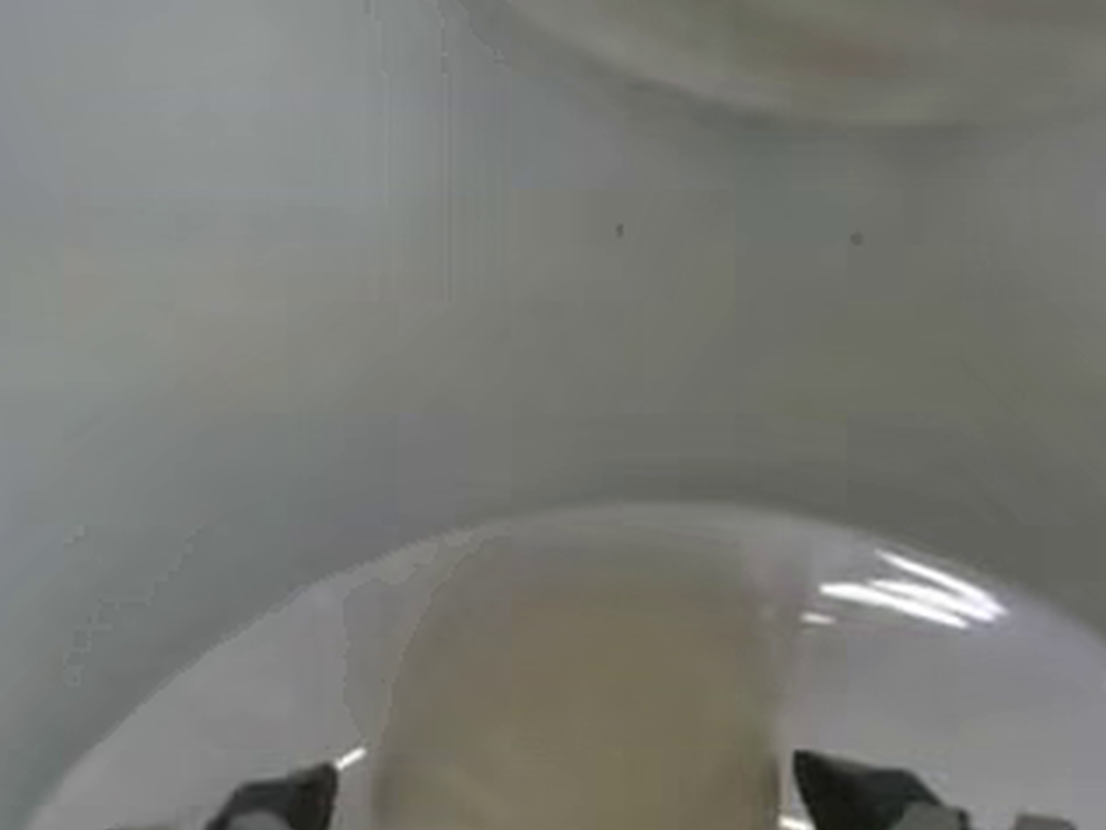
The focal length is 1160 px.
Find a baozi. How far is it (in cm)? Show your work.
Pixel: (575, 695)
Edge pixels: (390, 709), (778, 709)
Size in the image = 778 − 390 = 388 px
Physical size ≈ 7.9 cm
Depth = focal length × physical size / size in the image = 1160 × 7.9 / 388 = 23.6 cm
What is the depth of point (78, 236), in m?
0.25
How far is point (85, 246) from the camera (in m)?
0.25
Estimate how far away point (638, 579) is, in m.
0.23
